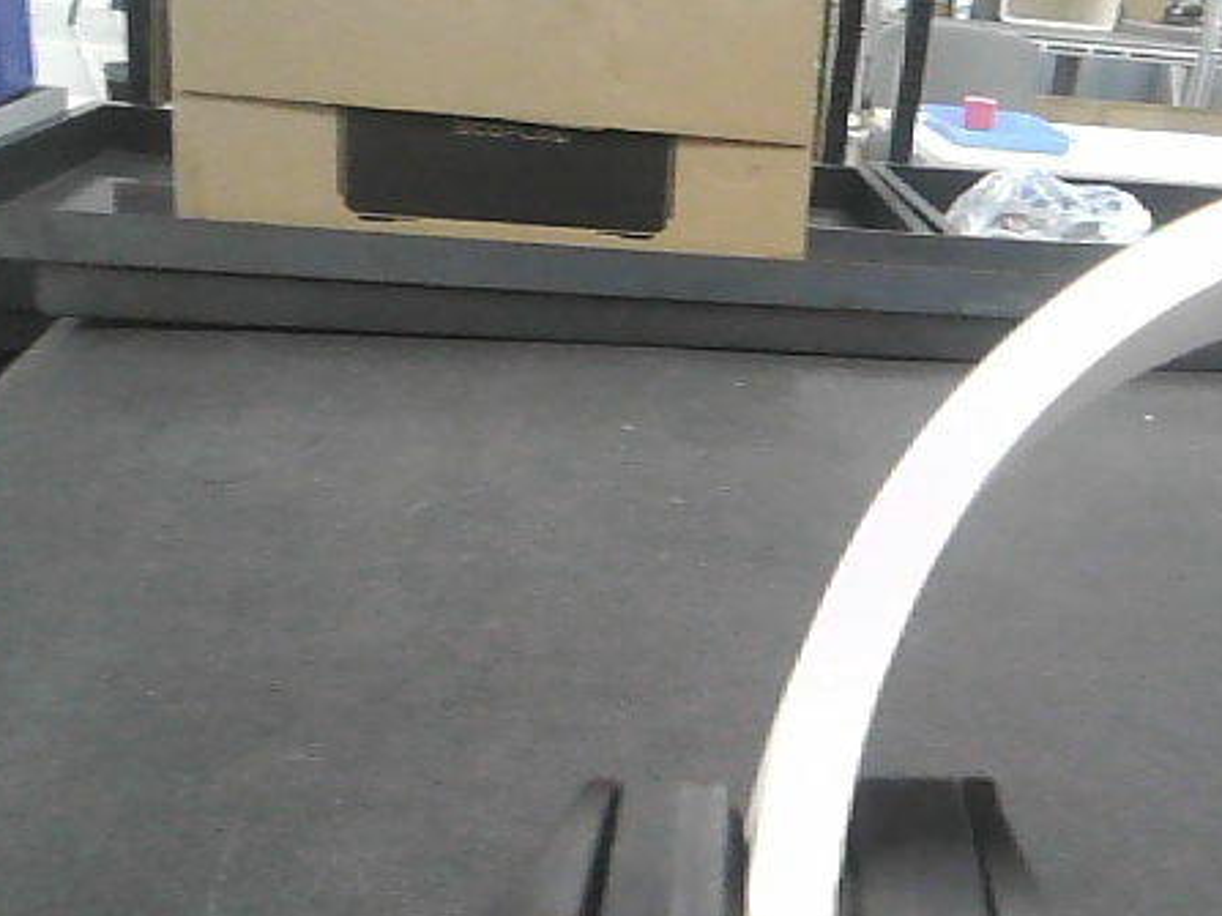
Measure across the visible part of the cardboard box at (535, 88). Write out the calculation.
True size ≈ 44.8 cm
Endpoints: (174, 56), (814, 113)
Size in pixels = √((814 - 174)² + (113 - 56)²) = 643 px
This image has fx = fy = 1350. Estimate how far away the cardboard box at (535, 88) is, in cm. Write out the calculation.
Depth = focal length × true size / size in pixels = 1350 × 44.8 / 643 = 94.1 cm
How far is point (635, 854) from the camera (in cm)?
9.6
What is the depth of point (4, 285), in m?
1.309
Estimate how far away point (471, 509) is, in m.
0.762
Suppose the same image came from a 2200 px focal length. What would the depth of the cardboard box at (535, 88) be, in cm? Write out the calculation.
Depth = focal length × true size / size in pixels = 2200 × 44.8 / 643 = 153.3 cm
